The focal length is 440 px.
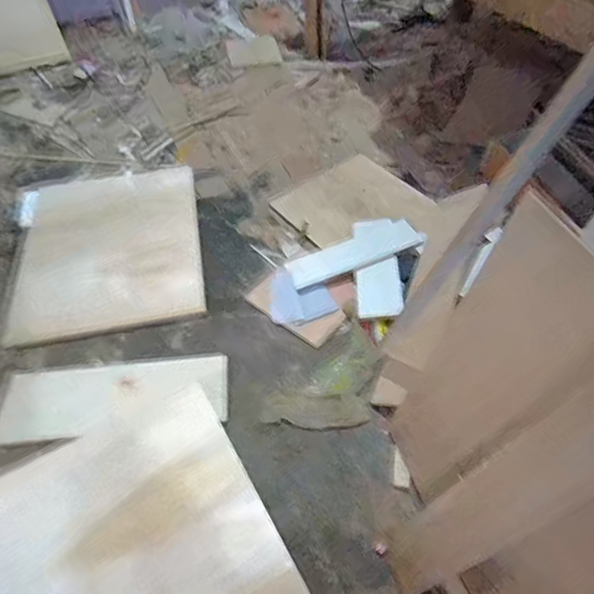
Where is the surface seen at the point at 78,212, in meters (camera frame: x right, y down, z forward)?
(-0.851, -0.328, 1.783)

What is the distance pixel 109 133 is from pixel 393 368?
174.1cm

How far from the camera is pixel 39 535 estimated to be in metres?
0.862

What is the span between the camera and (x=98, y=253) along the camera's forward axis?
1.640 m

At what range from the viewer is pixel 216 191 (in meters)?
1.909

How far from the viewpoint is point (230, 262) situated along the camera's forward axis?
158.6cm

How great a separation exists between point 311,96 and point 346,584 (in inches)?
78.97

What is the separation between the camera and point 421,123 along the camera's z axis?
6.585ft

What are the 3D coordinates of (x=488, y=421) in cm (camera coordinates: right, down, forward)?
(34.4, 22.3, 77.7)

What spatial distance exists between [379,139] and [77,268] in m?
1.334

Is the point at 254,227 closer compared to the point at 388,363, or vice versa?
the point at 388,363

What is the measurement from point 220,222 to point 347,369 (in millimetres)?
794

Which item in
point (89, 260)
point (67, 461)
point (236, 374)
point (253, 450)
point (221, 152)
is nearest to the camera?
point (67, 461)

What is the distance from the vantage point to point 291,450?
1174 millimetres

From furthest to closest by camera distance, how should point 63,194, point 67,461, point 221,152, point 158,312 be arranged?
point 221,152
point 63,194
point 158,312
point 67,461

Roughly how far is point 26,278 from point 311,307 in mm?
984

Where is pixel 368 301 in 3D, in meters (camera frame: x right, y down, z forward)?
(0.228, 0.015, 1.396)

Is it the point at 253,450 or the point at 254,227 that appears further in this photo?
the point at 254,227

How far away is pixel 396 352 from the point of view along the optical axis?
1.247 metres

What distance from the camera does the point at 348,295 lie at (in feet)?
4.695

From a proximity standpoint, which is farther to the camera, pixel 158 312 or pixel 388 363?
pixel 158 312

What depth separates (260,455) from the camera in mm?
1162

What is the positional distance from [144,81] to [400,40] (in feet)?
4.294
